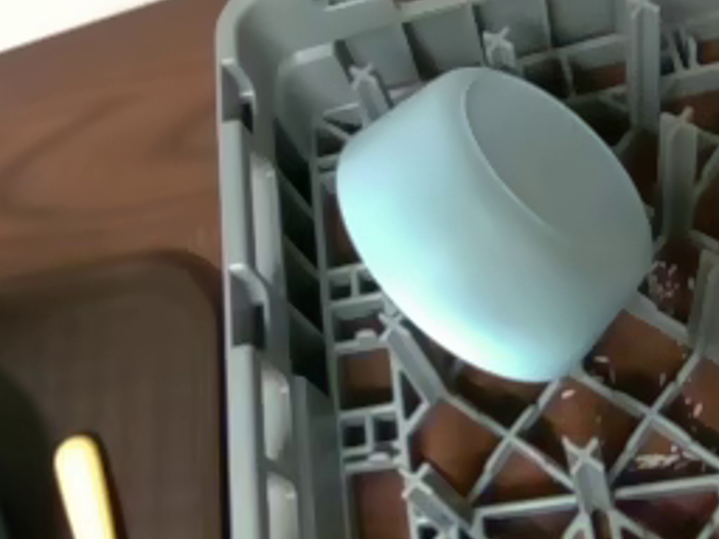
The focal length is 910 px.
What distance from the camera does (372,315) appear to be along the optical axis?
15.94 inches

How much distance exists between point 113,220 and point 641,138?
26.6 centimetres

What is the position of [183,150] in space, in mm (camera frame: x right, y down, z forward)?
(-94, -64, 485)

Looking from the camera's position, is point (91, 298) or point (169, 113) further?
point (169, 113)

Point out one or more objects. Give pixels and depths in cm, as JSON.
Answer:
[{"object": "white bowl", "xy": [492, 223], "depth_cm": 30.1}]

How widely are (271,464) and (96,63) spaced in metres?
0.314

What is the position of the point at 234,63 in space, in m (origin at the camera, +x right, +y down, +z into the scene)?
(-0.052, -0.085, 0.374)

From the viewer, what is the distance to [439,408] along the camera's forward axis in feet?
1.246

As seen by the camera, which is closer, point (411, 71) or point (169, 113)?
point (411, 71)

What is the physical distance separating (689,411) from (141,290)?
0.847 feet

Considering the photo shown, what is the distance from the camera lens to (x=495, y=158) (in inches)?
12.15

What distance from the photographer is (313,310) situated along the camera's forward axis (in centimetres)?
40.0

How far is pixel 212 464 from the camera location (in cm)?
40.3

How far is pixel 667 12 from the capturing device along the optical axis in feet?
1.322

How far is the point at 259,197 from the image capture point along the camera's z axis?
14.31 inches

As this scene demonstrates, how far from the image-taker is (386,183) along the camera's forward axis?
1.021 ft

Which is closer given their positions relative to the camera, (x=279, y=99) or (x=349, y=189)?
(x=349, y=189)

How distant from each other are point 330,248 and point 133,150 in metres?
0.144
